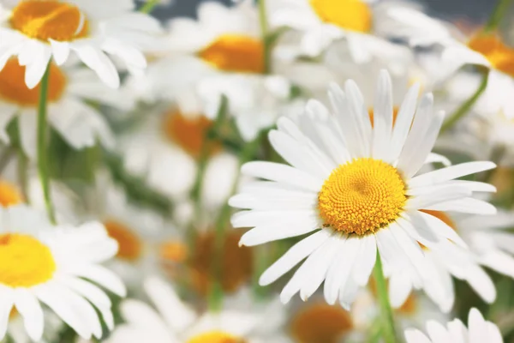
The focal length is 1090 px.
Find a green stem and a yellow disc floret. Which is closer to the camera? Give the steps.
Green stem: at (44, 144), depth ~ 22.9 cm
Yellow disc floret: at (361, 196), depth ~ 20.2 cm
Comparison: 20.2 < 22.9
Closer to the camera: yellow disc floret
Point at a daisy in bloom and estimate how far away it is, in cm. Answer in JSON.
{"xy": [353, 192], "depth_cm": 20.4}
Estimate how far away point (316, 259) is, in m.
0.196
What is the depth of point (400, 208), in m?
0.198
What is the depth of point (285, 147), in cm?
21.1
